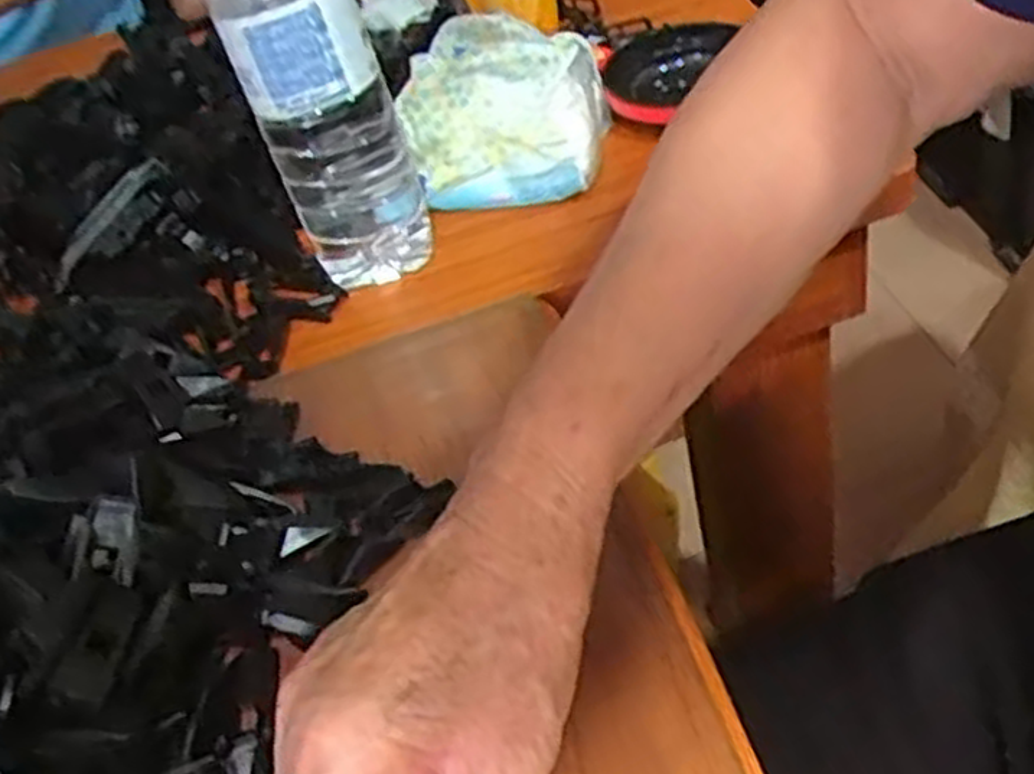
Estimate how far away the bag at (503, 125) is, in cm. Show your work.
Opposite edges: (397, 112), (609, 112)
Real size ≈ 11.7 cm
Apparent size = 609 − 397 = 212 px
Focal length ≈ 1010 px
Depth = focal length × real size ÷ apparent size = 1010 × 11.7 ÷ 212 = 55.7 cm
